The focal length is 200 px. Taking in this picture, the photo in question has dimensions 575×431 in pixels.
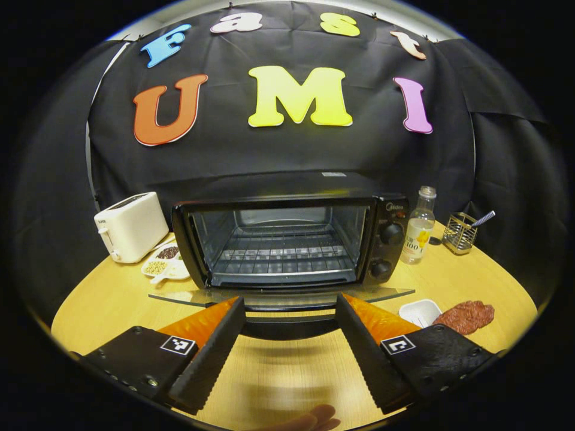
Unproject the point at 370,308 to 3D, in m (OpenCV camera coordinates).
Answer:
(0.057, 0.074, 0.110)

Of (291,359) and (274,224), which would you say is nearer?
(291,359)

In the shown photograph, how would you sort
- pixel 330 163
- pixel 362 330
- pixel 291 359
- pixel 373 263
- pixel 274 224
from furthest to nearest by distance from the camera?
pixel 330 163, pixel 274 224, pixel 373 263, pixel 291 359, pixel 362 330

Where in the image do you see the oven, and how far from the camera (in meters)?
(295,239), 0.409 meters

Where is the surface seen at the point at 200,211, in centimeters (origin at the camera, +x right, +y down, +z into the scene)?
(-11.3, -0.6, 23.0)

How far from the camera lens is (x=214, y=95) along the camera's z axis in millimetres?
474

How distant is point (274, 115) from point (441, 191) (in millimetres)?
743

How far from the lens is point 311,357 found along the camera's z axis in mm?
184

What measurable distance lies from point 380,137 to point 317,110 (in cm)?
23.3

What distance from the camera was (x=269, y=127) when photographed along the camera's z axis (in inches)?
20.57

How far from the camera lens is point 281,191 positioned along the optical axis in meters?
0.250

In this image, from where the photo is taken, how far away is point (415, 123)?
51.2cm

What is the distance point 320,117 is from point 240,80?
1.014 ft

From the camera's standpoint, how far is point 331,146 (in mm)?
550

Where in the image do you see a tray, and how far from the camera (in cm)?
(420,311), 20.6 cm

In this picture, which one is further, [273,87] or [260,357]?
[273,87]

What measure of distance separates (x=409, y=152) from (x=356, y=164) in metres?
0.238

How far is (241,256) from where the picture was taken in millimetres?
350

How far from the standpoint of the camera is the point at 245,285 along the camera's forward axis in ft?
0.950
